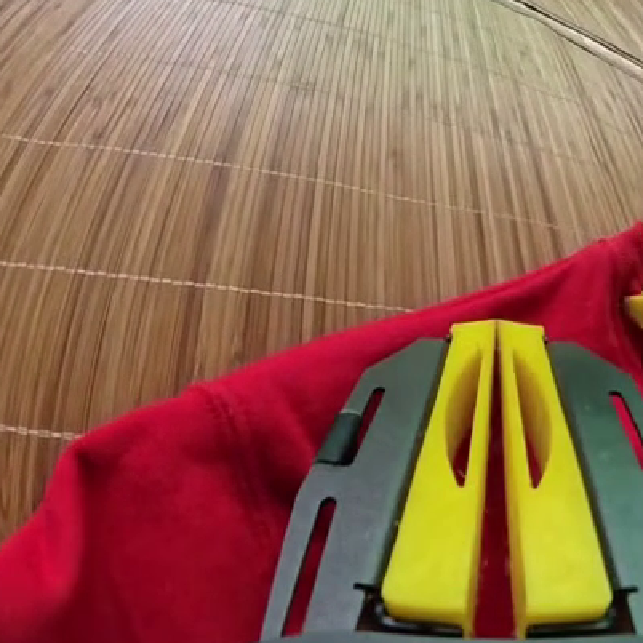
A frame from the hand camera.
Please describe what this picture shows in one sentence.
The picture shows a gripper with yellow fingers above a red fabric garment lying on a brown slatted bamboo mat with light stitching.
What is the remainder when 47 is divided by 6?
The remainder is 5.
Please tell me the depth of the surface at (255, 491) as seen from the camera. No need to be exact.
121 millimetres
Depth check: which is nearer the camera, the surface at (139, 82) or the red sweatshirt at (152, 546)?
the red sweatshirt at (152, 546)
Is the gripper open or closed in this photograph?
The gripper is closed, or very nearly so, as its fingertips meet.
Range to the surface at (141, 85)? No need to be exact.
201 millimetres
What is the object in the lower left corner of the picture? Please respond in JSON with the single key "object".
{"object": "red fabric garment"}
For this image, is the bamboo mat at (200, 82) less than 400 millimetres away from the camera? Return a boolean.
true
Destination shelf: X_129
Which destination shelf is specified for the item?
The specified destination shelf is X_129.
